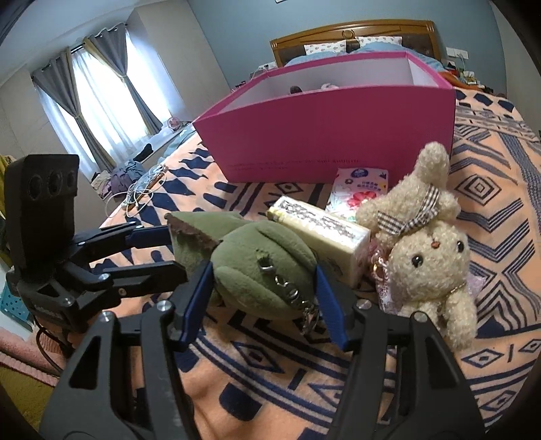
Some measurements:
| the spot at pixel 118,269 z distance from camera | 4 inches |
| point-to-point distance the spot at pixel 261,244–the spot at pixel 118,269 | 3 inches |
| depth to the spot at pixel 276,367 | 5 inches |
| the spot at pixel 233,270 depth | 4 inches |
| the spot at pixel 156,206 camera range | 14 inches |
